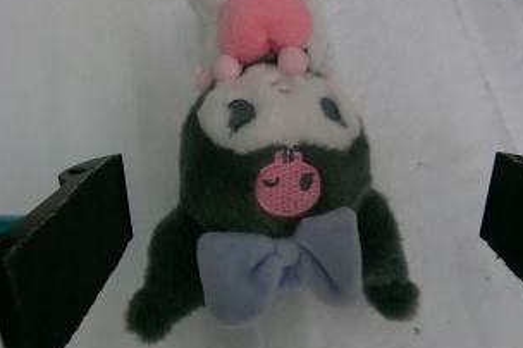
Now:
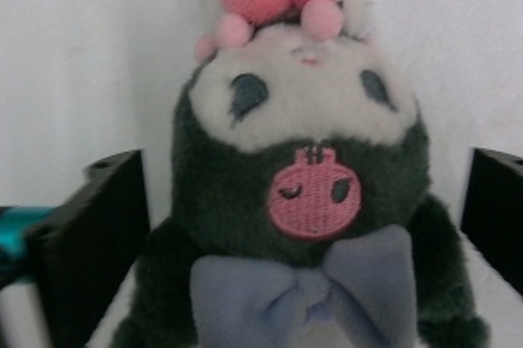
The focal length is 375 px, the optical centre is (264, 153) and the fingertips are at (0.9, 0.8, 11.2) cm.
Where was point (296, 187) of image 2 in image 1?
[275, 178]
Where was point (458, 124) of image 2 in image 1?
[399, 140]
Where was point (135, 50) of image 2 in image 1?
[140, 79]
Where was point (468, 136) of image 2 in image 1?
[407, 149]
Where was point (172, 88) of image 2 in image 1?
[172, 110]
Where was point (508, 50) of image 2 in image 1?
[436, 84]
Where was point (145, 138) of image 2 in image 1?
[146, 151]
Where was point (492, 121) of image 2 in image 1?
[425, 138]
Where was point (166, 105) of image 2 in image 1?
[166, 124]
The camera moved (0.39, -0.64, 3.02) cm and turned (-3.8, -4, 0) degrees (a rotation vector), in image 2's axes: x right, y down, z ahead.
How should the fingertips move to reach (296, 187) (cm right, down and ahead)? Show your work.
In image 1: (275, 178)
Lens distortion: small
Corrected for the turn = (275, 178) rotated by (3.8, 4, 0) degrees = (301, 153)
Shift in y = 153 - 187 = -34 px
Pixels from centre = 153 - 153 = 0 px
Depth = (focal length × move down - pixels from centre × move ahead) / shift = (375 × (-0.64) - 0 × 3.02) / (-34) = (-240 - 0) / (-34) = -240 / (-34) = 7.1 cm
Right of the camera = (x - centre x) × depth / focal length = (296 - 264) × 7.1 / 375 = 0.6 cm
Down from the camera = (y - centre y) × depth / focal length = (187 - 153) × 7.1 / 375 = 0.6 cm
From the fingertips = (right, down, depth) - fingertips = (0.6, 0.6, 7.1) - (0.9, 0.8, 11.2) = (-0.3, -0.2, -4.1) cm
Is that point where the fingertips would close? maybe
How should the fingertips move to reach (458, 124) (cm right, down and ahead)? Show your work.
In image 1: (399, 140)
Lens distortion: small
Corrected for the turn = (399, 140) rotated by (3.8, 4, 0) degrees = (430, 114)
Shift in x = 430 - 458 = -28 px
Pixels from centre = 430 - 264 = 166 px
Depth = (focal length × move right - pixels from centre × move ahead) / shift = (375 × 0.39 - 166 × 3.02) / (-28) = (146.25 - 501.32) / (-28) = -355.07 / (-28) = 12.7 cm
Right of the camera = (x - centre x) × depth / focal length = (458 - 264) × 12.7 / 375 = 6.6 cm
Down from the camera = (y - centre y) × depth / focal length = (124 - 153) × 12.7 / 375 = -1.0 cm
From the fingertips = (right, down, depth) - fingertips = (6.6, -1.0, 12.7) - (0.9, 0.8, 11.2) = (5.7, -1.8, 1.5) cm
Is that point where the fingertips would close? no
